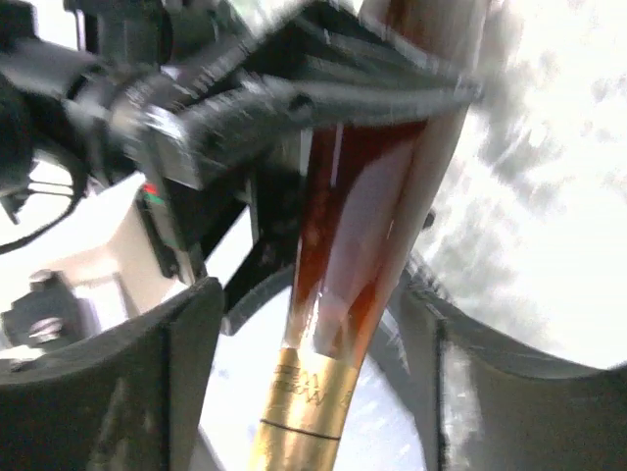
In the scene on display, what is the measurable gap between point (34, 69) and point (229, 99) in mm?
120

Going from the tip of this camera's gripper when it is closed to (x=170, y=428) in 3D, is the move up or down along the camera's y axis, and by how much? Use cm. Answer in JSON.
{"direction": "down", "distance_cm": 2.6}

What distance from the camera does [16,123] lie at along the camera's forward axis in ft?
0.543

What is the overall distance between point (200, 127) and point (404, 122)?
7.9 centimetres

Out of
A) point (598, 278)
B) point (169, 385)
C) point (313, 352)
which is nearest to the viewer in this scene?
point (169, 385)

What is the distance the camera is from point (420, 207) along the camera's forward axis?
0.561ft

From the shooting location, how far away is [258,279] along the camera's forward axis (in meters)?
0.203

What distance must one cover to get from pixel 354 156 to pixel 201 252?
0.247 feet

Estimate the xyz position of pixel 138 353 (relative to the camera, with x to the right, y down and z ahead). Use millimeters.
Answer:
(-34, 23, 84)

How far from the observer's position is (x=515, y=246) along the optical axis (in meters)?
0.301

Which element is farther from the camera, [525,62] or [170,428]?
[525,62]

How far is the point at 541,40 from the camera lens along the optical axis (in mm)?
263

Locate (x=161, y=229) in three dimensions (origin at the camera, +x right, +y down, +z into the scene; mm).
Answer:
(-56, -2, 158)

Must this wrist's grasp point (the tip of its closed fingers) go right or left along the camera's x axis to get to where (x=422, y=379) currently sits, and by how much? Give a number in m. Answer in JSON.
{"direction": "right", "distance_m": 0.029}

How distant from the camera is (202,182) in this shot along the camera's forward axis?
131 millimetres

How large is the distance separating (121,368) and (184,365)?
31 millimetres

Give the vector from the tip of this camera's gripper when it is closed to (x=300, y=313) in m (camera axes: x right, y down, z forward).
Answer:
(-0.004, 0.011, 0.011)

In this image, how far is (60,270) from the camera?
13.9 cm

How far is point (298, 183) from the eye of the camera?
0.234 metres

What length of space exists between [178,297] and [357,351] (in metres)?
0.071

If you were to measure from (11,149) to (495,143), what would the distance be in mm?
280

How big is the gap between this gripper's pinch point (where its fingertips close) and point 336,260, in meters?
0.019

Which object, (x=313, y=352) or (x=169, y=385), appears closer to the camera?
(x=169, y=385)

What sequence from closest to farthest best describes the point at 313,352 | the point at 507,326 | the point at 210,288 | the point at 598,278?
the point at 210,288 < the point at 313,352 < the point at 598,278 < the point at 507,326

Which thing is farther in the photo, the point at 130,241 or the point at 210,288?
the point at 130,241

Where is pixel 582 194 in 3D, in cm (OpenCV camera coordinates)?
(17.2, -2.6, 26.4)

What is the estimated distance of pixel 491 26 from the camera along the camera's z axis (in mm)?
282
